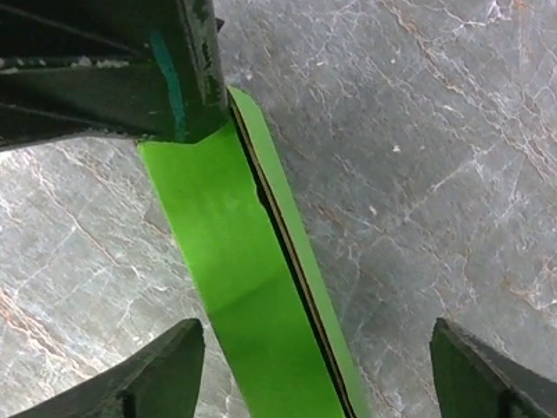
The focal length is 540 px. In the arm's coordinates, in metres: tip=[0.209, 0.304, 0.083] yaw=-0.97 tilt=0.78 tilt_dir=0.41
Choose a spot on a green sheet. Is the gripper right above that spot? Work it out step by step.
Green sheet: pixel (222, 187)
Going straight down, the gripper lands at: (314, 334)
Error right in the picture ~ -0.025 m
Error up in the picture ~ 0.040 m
Picture right, in the arm's axes = (cos(yaw), sin(yaw)) = (cos(-0.97), sin(-0.97)) = (0.565, -0.825)
Picture up, in the arm's axes = (-sin(yaw), cos(yaw)) = (0.825, 0.565)
Move = error right * picture right + error up * picture up = -0.025 * (0.565, -0.825) + 0.040 * (0.825, 0.565) = (0.019, 0.043) m
New position = tip + move = (0.209, 0.304) + (0.019, 0.043) = (0.228, 0.347) m
Distance to move = sqrt(0.019**2 + 0.043**2) = 0.047 m
Lined up (within 0.02 m)? 0.047 >= 0.02, so no
